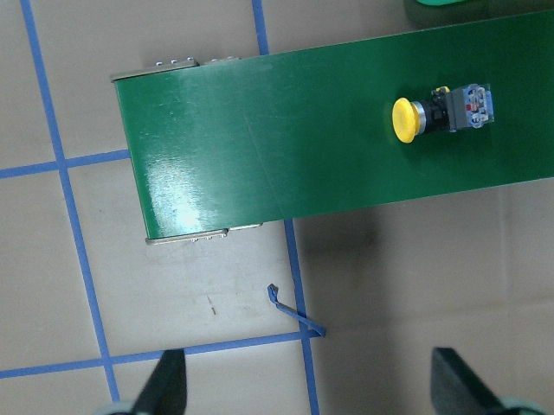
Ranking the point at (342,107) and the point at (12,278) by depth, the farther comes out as the point at (12,278).
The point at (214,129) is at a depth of 0.37 meters.
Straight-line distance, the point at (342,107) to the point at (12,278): 0.42 meters.
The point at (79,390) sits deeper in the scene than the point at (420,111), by 0.16 meters.
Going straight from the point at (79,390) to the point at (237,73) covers 0.42 meters.
